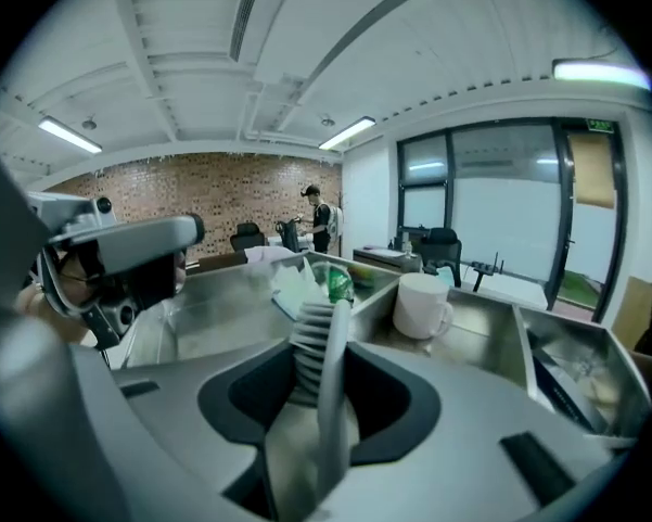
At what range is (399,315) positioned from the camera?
27.1 centimetres

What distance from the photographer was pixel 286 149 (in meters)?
2.965

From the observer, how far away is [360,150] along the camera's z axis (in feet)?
10.346

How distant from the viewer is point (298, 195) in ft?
11.537

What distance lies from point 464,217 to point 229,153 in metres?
4.285

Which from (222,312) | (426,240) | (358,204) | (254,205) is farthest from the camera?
(358,204)

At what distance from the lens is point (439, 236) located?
5.350 feet

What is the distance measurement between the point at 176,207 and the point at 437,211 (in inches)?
184.05

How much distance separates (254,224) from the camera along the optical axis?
2.353 meters

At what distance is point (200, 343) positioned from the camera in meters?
0.239

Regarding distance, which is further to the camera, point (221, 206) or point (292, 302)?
point (221, 206)

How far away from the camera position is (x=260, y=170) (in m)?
2.930

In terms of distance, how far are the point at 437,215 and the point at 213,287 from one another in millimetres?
3193

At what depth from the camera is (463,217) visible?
6.932 feet

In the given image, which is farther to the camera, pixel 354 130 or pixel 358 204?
pixel 358 204

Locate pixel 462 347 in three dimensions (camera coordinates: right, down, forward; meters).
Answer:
(0.232, 0.148, 0.215)

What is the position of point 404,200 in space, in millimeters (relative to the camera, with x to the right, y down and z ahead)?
(1561, -1202, 2988)

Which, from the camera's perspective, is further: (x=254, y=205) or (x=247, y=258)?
(x=254, y=205)

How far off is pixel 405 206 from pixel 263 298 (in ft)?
10.957

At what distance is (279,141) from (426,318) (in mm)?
3748

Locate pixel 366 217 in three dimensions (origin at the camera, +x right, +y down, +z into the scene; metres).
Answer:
(0.874, -0.940, 3.447)

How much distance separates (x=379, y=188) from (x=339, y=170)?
1.420m

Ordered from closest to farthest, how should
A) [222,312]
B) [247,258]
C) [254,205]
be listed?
1. [222,312]
2. [247,258]
3. [254,205]
